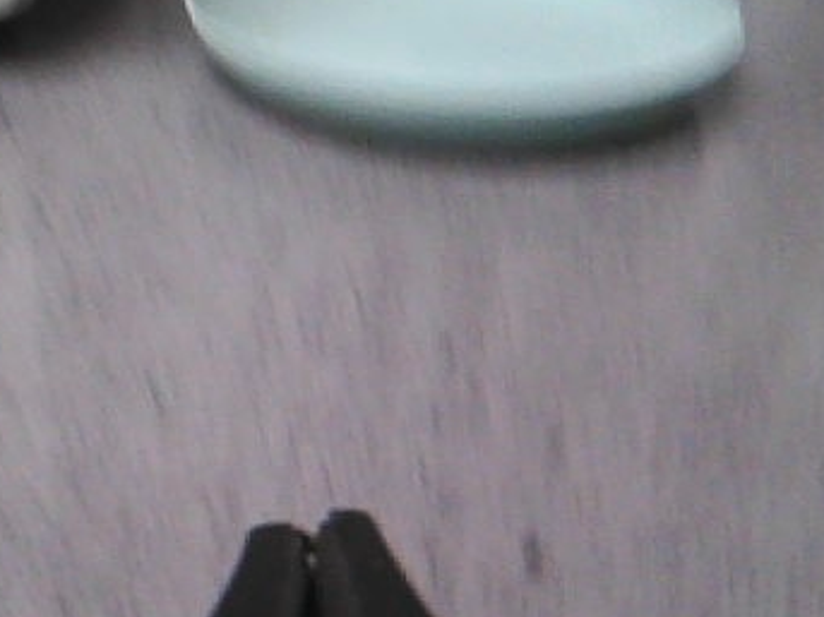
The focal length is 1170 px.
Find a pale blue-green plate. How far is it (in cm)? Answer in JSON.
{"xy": [397, 25], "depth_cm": 46.6}
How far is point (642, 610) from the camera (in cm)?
21.5
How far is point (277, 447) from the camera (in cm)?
24.7
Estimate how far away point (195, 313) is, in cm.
28.9
